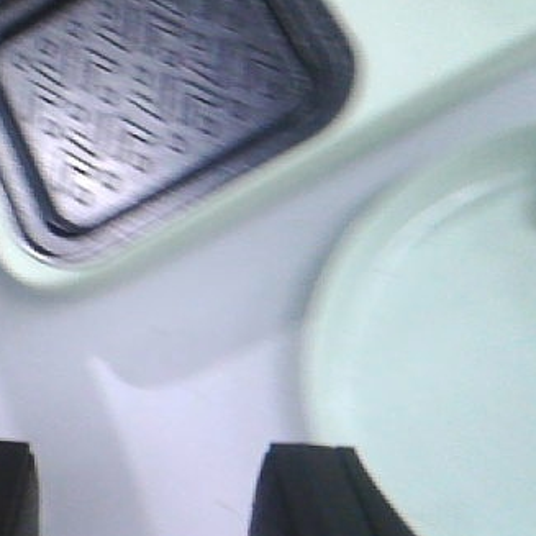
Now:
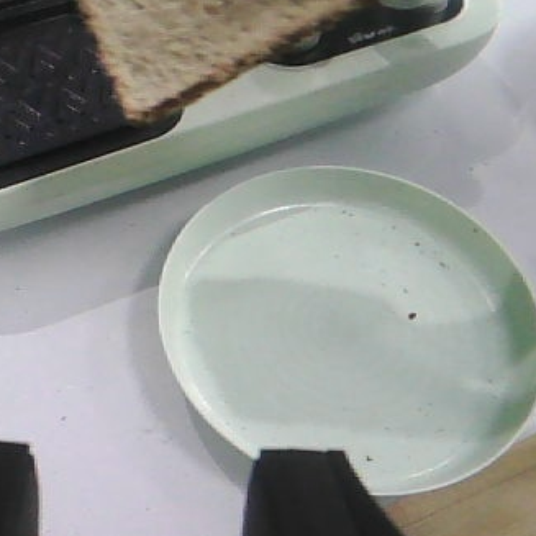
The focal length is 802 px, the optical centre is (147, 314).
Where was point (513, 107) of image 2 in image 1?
out of view
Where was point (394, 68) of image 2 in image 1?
out of view
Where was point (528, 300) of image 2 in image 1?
out of view
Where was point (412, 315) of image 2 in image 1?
out of view
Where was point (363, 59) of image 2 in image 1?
out of view
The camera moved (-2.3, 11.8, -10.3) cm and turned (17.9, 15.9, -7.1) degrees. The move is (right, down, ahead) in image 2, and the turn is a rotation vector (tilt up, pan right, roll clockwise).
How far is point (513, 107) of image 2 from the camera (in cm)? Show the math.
Same point in image 1: out of view, so can't triangulate
Estimated depth ≈ 49.5 cm
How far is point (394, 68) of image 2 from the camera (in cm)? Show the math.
Same point in image 1: out of view, so can't triangulate
Estimated depth ≈ 42.9 cm
